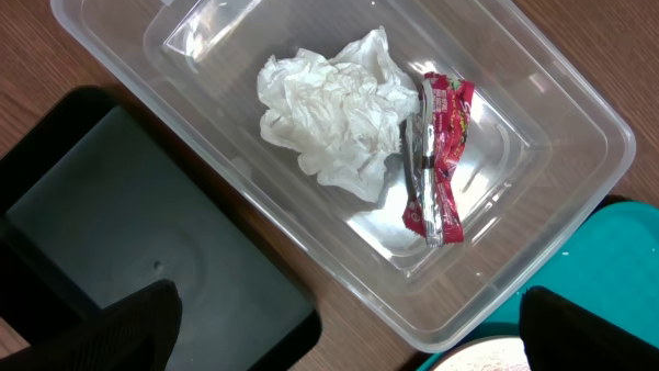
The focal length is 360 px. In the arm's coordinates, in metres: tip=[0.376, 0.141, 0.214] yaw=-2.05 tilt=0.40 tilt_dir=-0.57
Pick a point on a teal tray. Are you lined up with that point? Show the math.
Teal tray: pixel (625, 267)
Spot straight below the gripper: (343, 198)
Offset right in the picture ≈ 0.260 m
Offset up in the picture ≈ -0.063 m
Picture right, in the arm's axes = (cos(yaw), sin(yaw)) = (cos(-2.05), sin(-2.05)) = (-0.461, -0.887)
Picture up, in the arm's axes = (-sin(yaw), cos(yaw)) = (0.887, -0.461)
Move = offset right · picture right + offset up · picture up = 0.260 · (-0.461, -0.887) + (-0.063) · (0.887, -0.461) = (-0.176, -0.202) m
New position = tip + move = (0.376, 0.141) + (-0.176, -0.202) = (0.200, -0.061) m
Distance to move = √((-0.176)² + (-0.202)²) = 0.268 m
Lined up (within 0.02 m)? 0.268 ≥ 0.02, so no
